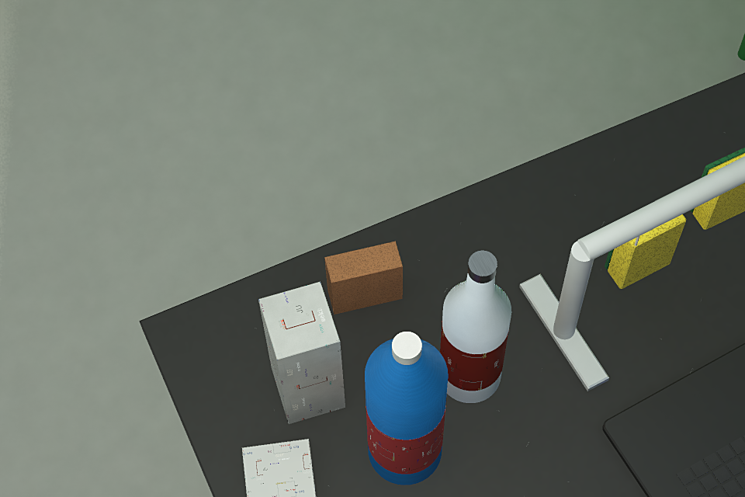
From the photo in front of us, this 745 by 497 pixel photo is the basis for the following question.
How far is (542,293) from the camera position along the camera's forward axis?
1.849 metres

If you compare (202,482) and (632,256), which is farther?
(202,482)

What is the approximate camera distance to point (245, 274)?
8.571 ft

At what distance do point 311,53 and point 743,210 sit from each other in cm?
122.4

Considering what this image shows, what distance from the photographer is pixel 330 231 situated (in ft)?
8.691

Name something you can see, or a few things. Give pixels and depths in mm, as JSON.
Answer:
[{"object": "box", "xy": [303, 352], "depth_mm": 1615}]

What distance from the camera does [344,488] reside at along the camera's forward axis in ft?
5.741

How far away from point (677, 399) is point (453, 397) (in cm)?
26.8

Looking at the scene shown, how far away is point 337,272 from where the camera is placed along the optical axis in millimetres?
1778

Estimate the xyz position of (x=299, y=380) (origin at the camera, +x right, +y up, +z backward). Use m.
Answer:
(-0.082, -0.150, -1.681)

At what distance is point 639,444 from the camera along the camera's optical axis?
175.8cm

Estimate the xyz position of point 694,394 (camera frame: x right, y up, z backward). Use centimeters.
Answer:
(38.6, -17.5, -178.6)

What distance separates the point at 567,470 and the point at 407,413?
30.2 centimetres

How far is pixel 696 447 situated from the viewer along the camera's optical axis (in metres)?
1.755

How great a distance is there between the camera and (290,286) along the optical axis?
187.2 centimetres

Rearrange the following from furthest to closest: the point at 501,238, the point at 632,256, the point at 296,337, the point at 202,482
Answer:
the point at 202,482 > the point at 501,238 > the point at 632,256 > the point at 296,337

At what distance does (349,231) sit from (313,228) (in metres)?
0.065

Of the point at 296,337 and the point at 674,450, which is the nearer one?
the point at 296,337
